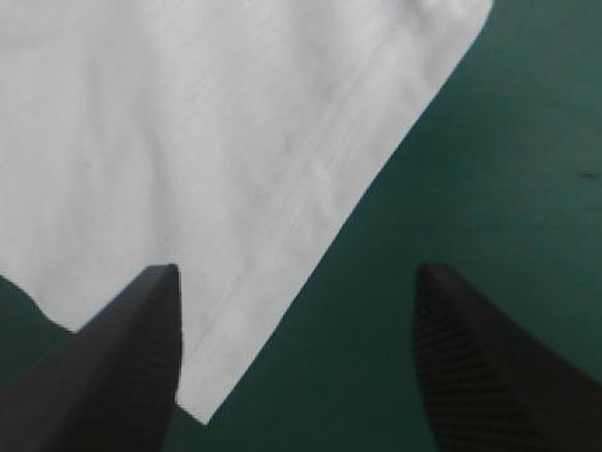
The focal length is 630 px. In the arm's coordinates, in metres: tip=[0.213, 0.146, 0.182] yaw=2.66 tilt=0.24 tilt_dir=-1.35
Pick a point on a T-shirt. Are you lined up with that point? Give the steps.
T-shirt: pixel (158, 108)
Where the gripper would land: (334, 190)
Gap right in the picture ≈ -0.060 m
Gap up in the picture ≈ 0.025 m
Picture right, in the arm's axes = (cos(yaw), sin(yaw)) = (cos(2.66), sin(2.66)) = (-0.886, 0.463)
Picture up, in the arm's axes = (-sin(yaw), cos(yaw)) = (-0.463, -0.886)
Move = gap right · picture right + gap up · picture up = -0.060 · (-0.886, 0.463) + 0.025 · (-0.463, -0.886) = (0.042, -0.050) m
Goal = tip + move = (0.213, 0.146) + (0.042, -0.050) = (0.255, 0.096) m
Length of the move = √(0.042² + (-0.050)²) = 0.065 m
Lined up (within 0.02 m)? 0.065 ≥ 0.02, so no
